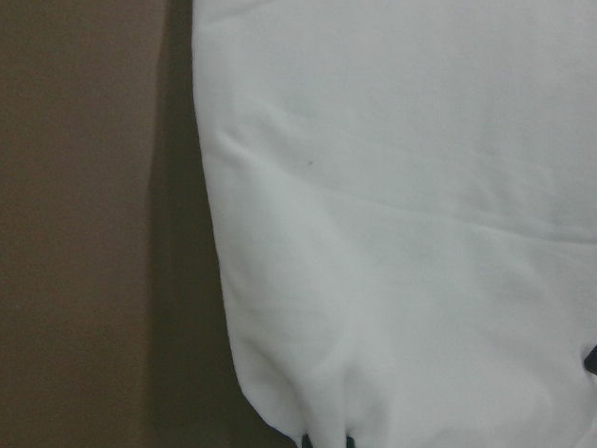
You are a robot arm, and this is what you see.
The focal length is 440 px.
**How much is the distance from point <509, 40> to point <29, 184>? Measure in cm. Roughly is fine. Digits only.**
25

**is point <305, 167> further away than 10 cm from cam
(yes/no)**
Yes

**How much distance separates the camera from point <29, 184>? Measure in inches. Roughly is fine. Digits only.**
5

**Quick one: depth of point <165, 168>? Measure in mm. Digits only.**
154

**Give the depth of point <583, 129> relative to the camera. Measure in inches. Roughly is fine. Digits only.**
11

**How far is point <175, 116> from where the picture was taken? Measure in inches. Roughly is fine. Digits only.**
6

